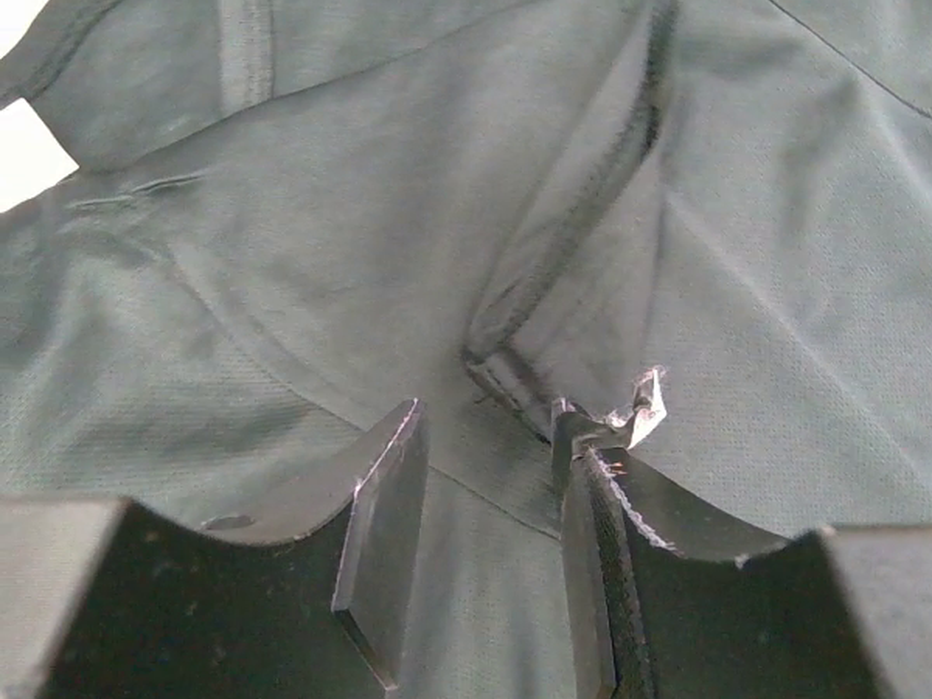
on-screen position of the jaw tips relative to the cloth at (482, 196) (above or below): below
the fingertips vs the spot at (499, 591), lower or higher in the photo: higher
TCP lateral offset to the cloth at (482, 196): 0.1in left
